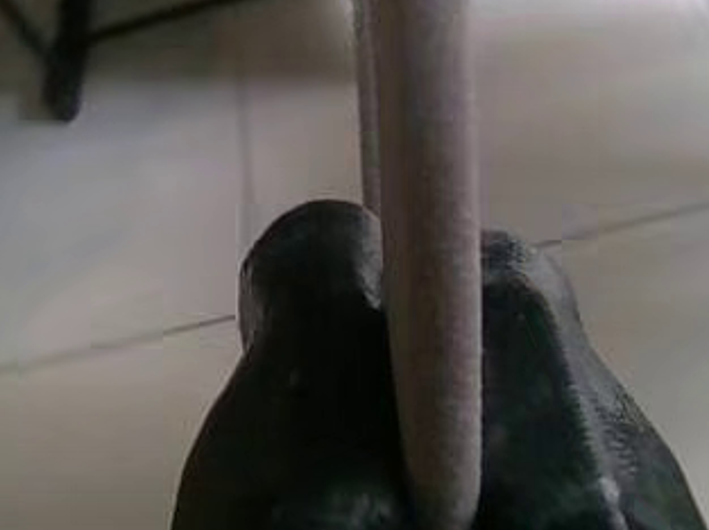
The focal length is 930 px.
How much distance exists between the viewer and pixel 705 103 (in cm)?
91.3

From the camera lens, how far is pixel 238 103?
1053 millimetres

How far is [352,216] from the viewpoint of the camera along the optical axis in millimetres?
86

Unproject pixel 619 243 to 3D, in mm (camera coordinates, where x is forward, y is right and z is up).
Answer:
(866, 249, 22)

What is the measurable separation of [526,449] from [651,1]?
40.63 inches

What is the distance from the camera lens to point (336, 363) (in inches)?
2.57

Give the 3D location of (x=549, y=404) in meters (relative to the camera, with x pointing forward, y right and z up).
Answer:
(0.063, 0.013, -0.009)

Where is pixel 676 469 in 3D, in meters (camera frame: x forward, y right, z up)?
(0.063, 0.022, -0.014)

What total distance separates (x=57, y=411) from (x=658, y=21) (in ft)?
2.460

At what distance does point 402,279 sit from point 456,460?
1.2cm

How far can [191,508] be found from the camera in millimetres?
63

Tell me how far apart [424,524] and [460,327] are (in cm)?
1.3

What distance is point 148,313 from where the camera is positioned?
0.920 meters

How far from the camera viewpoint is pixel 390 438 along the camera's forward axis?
62 mm

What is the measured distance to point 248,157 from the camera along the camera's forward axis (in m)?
1.001

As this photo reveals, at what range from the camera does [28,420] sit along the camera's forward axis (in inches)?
35.07
